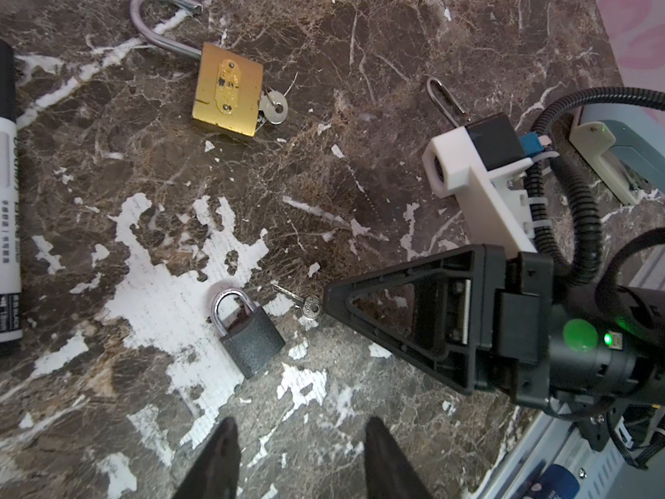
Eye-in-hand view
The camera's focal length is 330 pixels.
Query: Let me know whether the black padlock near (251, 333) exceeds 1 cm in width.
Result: Yep
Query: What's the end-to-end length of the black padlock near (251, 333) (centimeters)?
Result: Around 5.1 cm
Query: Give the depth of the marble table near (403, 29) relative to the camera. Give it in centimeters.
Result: Around 29.0 cm
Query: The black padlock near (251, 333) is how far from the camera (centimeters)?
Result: Around 20.2 cm
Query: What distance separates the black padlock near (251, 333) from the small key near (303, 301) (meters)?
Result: Around 0.045 m
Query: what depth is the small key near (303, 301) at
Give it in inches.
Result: Around 9.1 in
